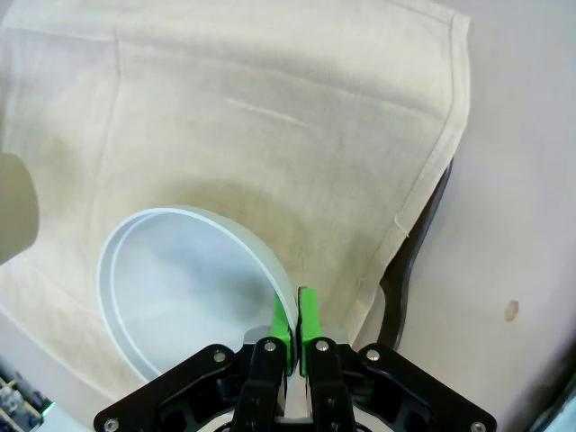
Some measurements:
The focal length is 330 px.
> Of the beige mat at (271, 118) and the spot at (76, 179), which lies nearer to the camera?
The beige mat at (271, 118).
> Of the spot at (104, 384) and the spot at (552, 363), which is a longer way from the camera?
The spot at (104, 384).
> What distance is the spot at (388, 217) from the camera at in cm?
Around 16.7 cm.
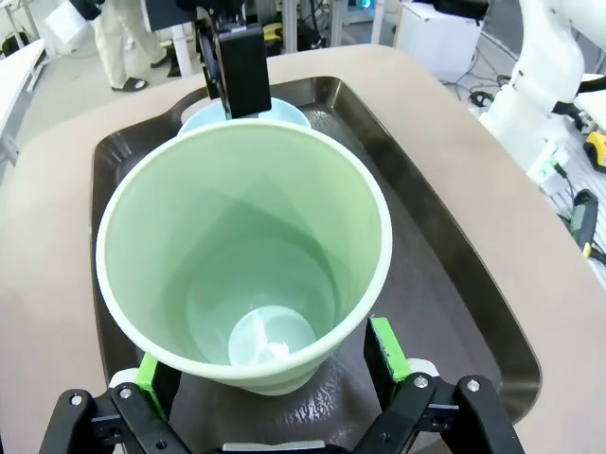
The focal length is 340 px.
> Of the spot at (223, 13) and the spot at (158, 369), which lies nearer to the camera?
The spot at (158, 369).
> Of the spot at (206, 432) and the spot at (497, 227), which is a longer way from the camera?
The spot at (497, 227).
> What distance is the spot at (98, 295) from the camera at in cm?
Around 22.9 cm.
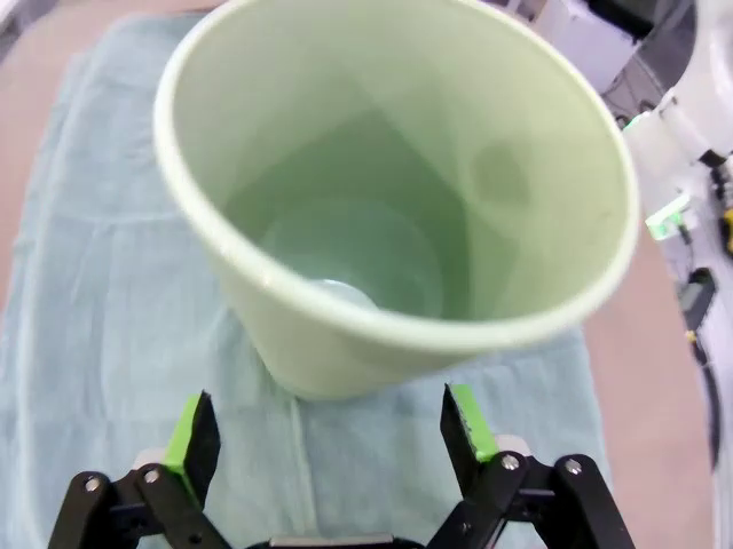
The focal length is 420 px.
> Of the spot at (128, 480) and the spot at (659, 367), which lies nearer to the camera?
The spot at (128, 480).
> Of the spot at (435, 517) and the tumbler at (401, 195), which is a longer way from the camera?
The spot at (435, 517).
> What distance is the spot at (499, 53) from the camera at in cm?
Around 8.7 cm.
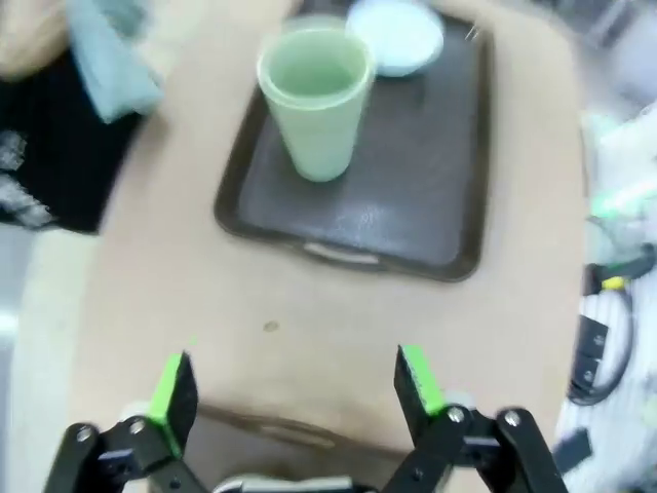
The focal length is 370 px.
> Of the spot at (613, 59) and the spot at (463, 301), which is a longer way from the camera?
The spot at (613, 59).
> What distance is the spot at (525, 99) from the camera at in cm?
Around 43.8 cm.
